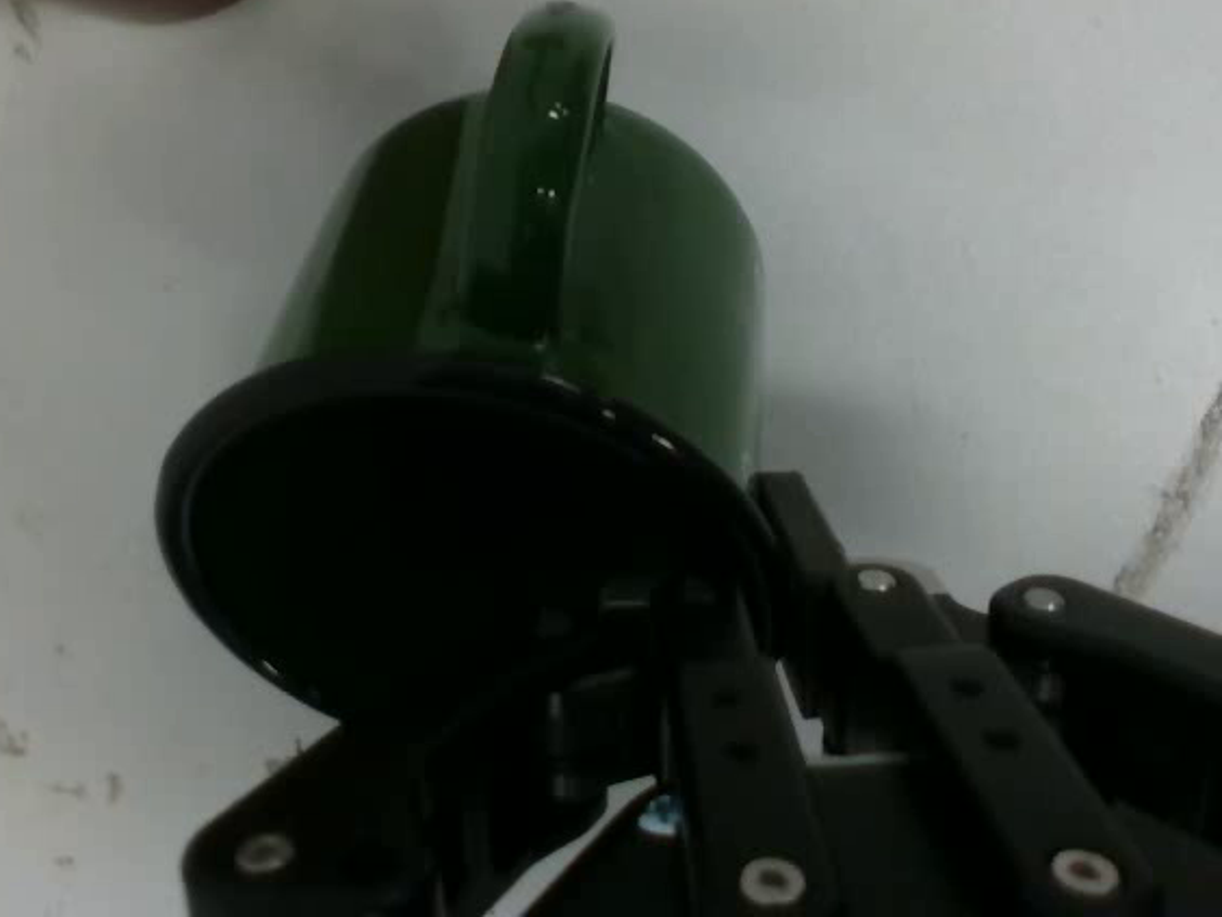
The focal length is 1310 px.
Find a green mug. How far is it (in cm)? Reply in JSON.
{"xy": [464, 319], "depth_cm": 15.3}
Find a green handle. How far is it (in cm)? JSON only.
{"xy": [544, 102], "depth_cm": 15.6}
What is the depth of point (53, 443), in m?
0.292
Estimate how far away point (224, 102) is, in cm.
27.6
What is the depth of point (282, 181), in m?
0.276
